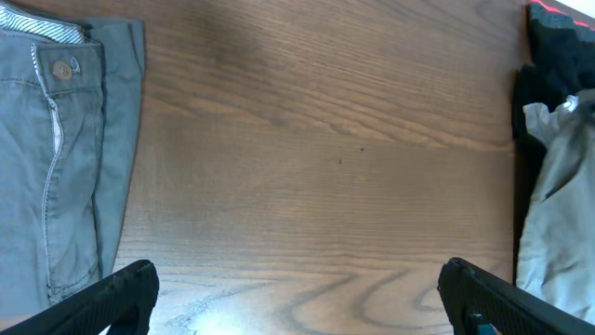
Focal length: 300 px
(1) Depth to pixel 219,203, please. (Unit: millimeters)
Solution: approx. 329 mm
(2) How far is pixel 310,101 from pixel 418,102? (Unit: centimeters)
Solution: approx. 18.0 cm
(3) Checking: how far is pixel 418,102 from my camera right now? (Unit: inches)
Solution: approx. 17.9 in
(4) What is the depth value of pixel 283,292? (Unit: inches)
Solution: approx. 13.6 in
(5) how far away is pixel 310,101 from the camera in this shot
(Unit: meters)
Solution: approx. 0.384 m
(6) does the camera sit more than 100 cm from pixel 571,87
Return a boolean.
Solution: false
